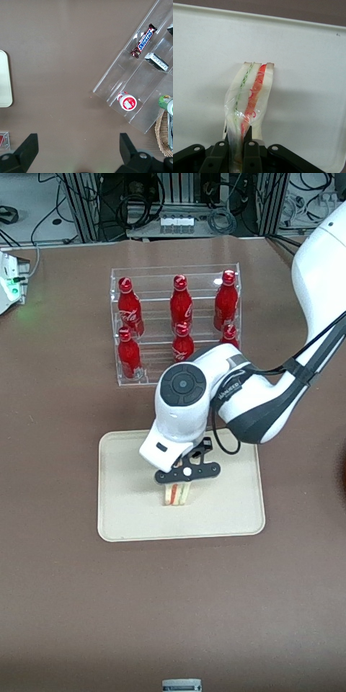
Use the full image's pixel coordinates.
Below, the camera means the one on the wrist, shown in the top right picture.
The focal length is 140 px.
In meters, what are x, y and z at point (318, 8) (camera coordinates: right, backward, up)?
(0.092, -0.227, 0.124)

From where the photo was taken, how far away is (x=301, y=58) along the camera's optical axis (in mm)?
234

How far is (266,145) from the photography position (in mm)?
251

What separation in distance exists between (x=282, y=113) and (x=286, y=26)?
0.472 feet

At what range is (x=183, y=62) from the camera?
218 mm

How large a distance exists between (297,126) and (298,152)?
52mm

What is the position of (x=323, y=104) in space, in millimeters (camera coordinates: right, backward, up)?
(112, -249, -31)

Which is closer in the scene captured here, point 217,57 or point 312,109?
point 217,57

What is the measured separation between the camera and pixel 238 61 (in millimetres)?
226

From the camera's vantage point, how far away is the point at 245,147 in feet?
0.365

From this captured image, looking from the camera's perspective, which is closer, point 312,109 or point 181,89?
point 181,89

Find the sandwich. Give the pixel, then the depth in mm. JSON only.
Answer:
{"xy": [249, 94], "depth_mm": 161}

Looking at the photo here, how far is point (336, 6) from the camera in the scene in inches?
9.04

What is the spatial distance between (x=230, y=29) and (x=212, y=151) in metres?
0.179

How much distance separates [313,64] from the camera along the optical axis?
23.7 cm

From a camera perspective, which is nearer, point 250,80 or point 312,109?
point 250,80

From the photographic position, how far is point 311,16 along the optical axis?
0.747 ft

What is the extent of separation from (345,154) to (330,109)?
9.4 cm

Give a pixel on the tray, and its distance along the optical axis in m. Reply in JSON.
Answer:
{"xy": [178, 64], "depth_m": 0.218}
